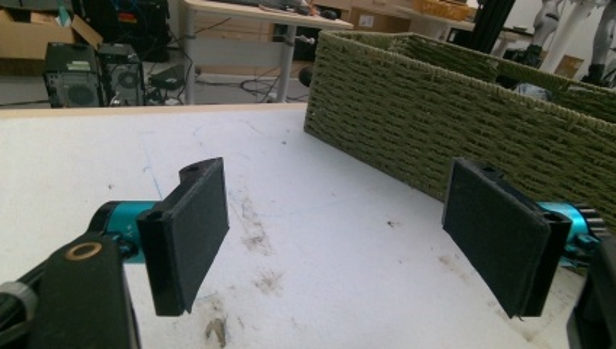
Q1. How far back from the point at (263,179) is the point at (55,85) along the optical axis?
A1. About 0.850 metres.

Q2. Looking at this photo, what's the depth of the point at (417,197)?
A2. About 0.322 metres.

Q3. Would you say the point at (208,143) lies more than 0.72 metres from where the camera is? Yes or no?
A3. No.

Q4. Depth estimate for the point at (315,176), please.
A4. About 0.318 metres.

Q5. I'm wondering how far the point at (424,208) is from the point at (315,176).
A5. About 0.111 metres.

